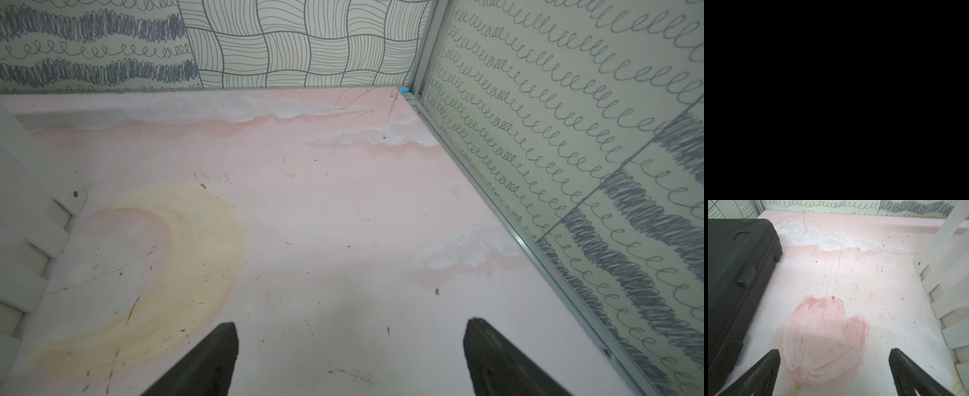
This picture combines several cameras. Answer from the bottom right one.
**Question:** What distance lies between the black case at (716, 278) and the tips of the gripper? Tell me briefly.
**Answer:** 14.2cm in a straight line.

